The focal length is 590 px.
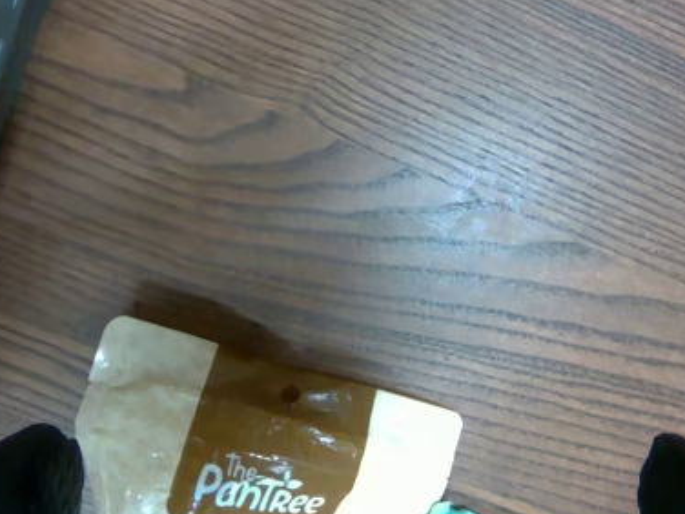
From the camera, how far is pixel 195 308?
25.4 centimetres

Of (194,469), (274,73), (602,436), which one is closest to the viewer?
(194,469)

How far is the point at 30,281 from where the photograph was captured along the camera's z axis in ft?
0.819

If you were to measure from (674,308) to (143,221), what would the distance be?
0.777 feet

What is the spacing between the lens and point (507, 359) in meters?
0.262

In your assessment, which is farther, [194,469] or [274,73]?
[274,73]

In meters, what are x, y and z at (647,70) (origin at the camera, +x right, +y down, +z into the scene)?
(0.132, -0.081, 0.250)

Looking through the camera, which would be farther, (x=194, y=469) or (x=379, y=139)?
(x=379, y=139)

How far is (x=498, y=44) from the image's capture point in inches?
9.71

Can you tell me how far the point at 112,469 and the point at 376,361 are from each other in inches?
4.44

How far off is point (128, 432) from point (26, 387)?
0.205 ft

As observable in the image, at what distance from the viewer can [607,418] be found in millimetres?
268

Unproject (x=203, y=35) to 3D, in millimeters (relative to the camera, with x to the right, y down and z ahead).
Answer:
(-57, -91, 241)

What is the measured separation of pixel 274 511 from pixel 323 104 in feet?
0.539

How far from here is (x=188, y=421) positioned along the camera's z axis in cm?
22.7

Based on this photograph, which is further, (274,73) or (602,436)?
(602,436)

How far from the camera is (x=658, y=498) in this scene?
9.0cm

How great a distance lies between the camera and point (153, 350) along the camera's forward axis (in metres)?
0.233

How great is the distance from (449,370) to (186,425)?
0.113 metres

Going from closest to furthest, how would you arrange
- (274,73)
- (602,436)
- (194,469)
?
(194,469)
(274,73)
(602,436)

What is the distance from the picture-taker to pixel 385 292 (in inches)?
10.10

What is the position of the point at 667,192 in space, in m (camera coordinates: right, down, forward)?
(0.144, -0.029, 0.257)

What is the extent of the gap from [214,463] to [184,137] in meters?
0.130
